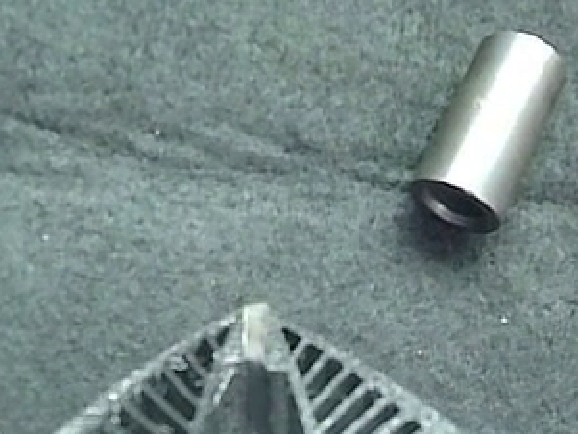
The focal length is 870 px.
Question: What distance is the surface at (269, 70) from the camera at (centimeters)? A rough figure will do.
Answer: 17 cm

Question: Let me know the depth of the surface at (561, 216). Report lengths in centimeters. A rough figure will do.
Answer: 16 cm

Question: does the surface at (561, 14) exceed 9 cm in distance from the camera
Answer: Yes

